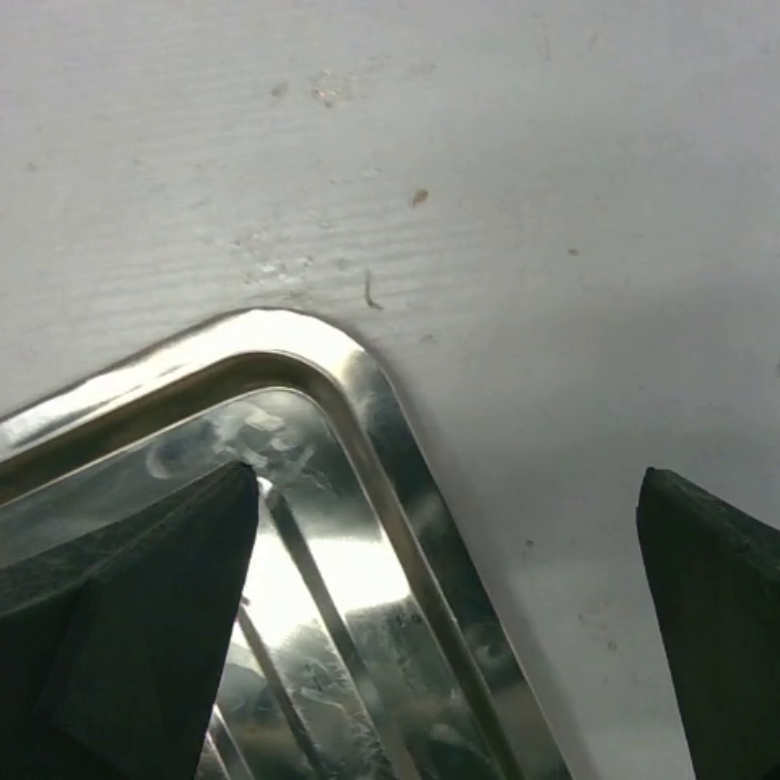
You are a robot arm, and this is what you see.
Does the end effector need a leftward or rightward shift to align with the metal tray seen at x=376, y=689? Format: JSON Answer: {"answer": "left"}
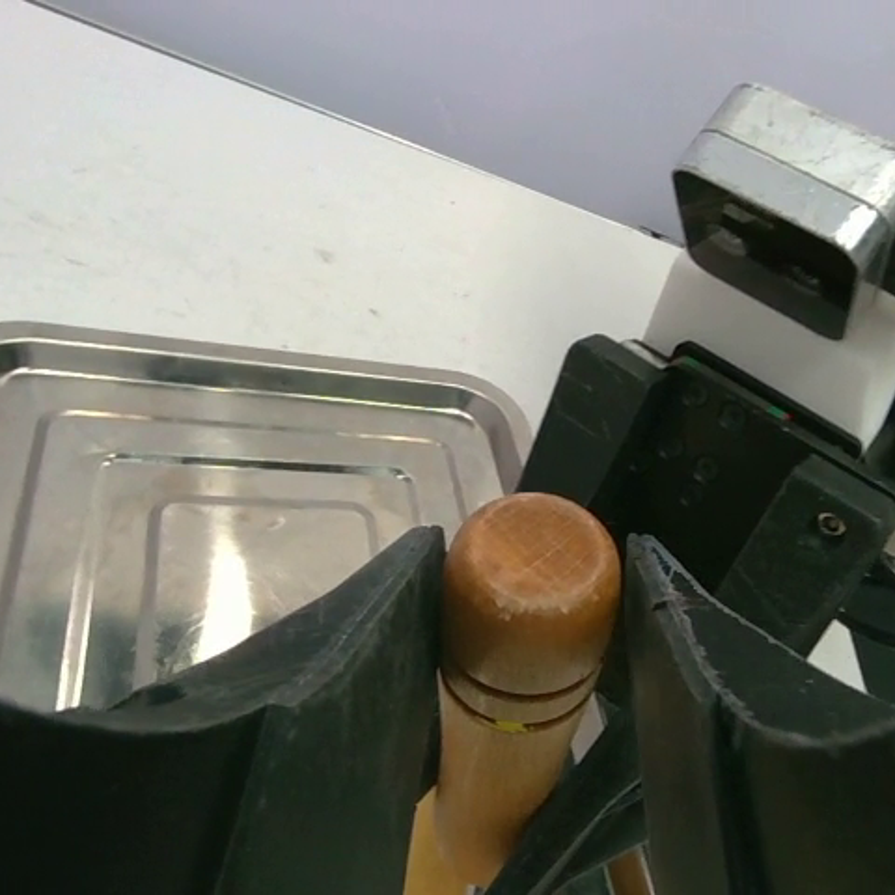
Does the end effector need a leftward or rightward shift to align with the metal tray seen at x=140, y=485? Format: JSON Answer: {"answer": "left"}
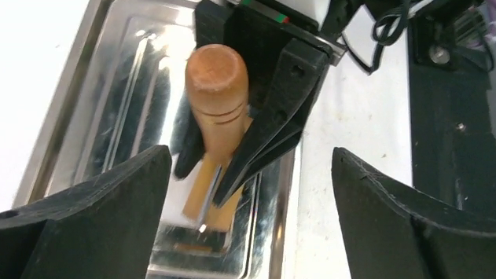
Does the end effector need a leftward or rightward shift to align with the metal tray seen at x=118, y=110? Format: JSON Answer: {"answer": "left"}
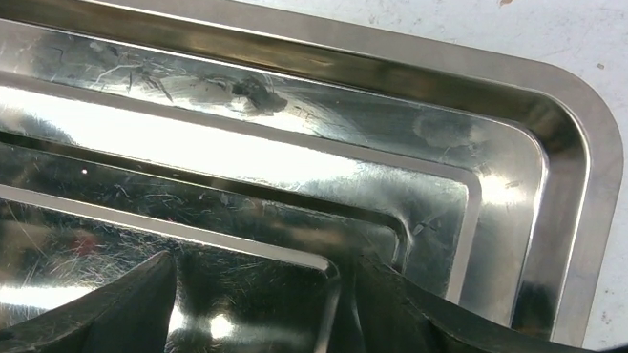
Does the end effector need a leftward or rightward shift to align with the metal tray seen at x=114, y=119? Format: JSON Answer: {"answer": "left"}
